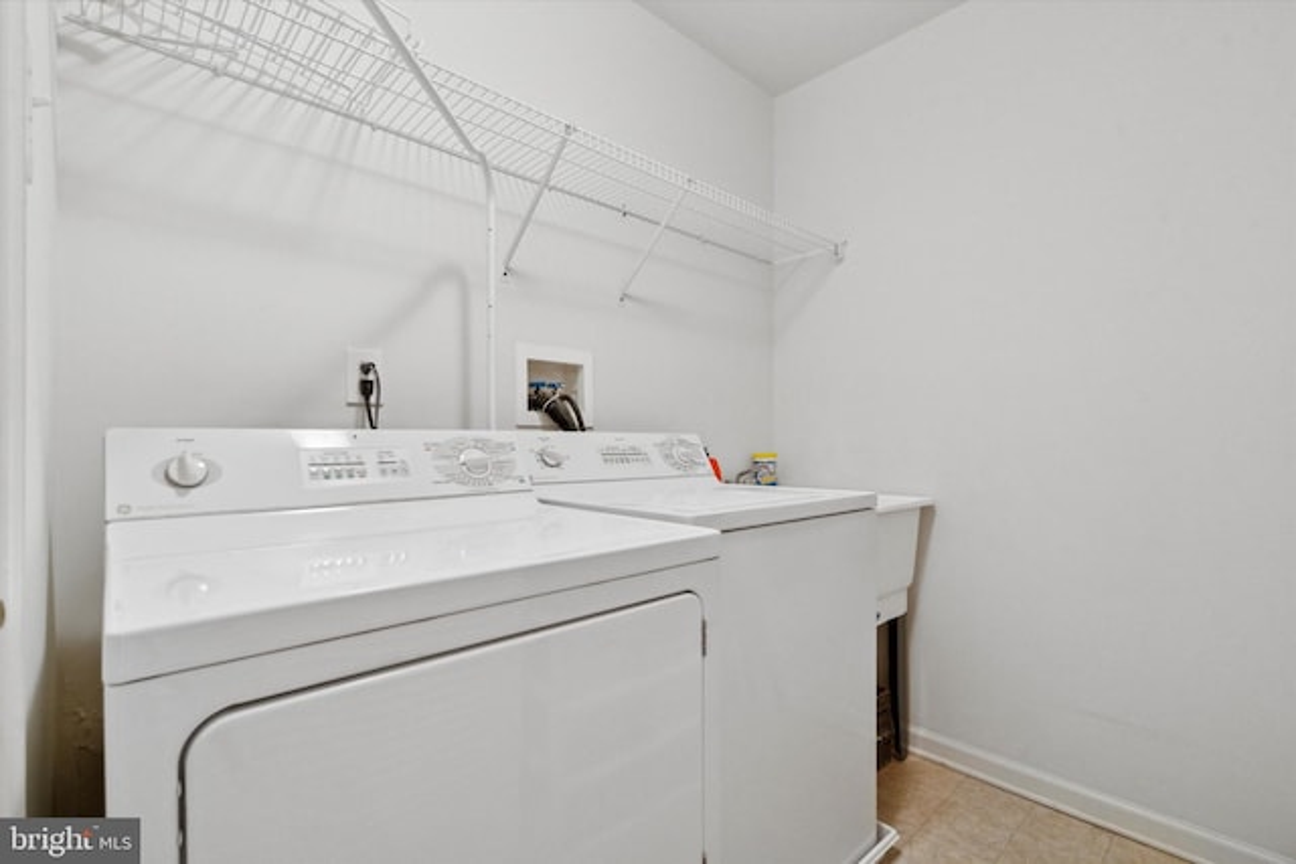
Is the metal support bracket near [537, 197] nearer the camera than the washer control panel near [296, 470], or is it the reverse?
The washer control panel
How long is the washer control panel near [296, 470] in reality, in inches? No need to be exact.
23 inches
